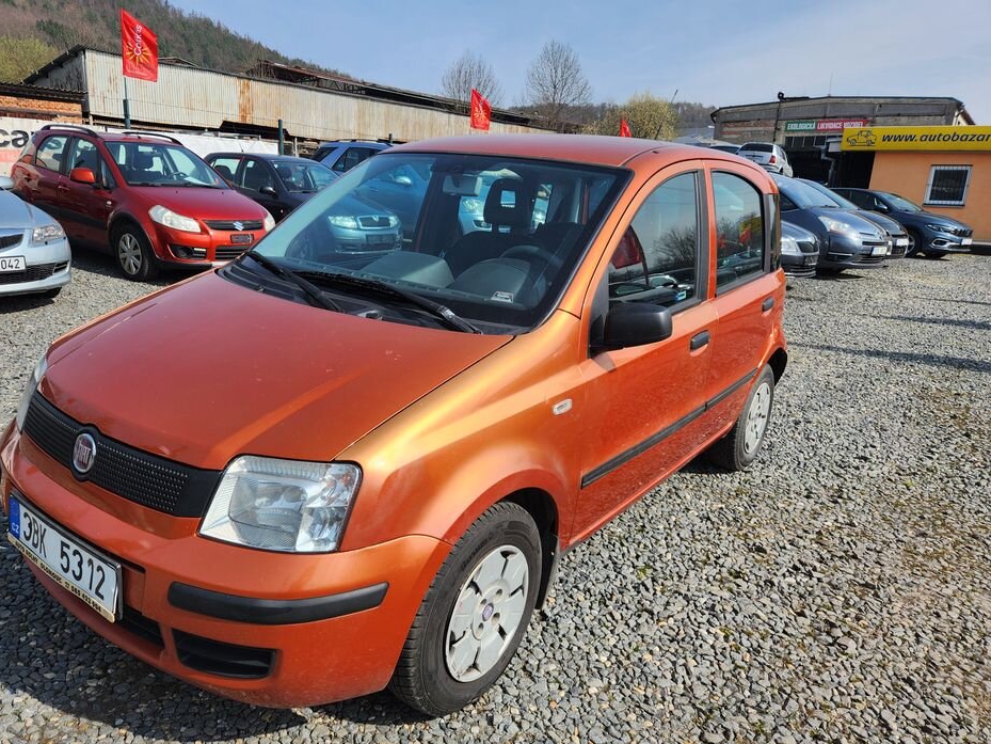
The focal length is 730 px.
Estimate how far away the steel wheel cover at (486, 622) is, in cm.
183.0
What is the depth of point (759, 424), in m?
3.55
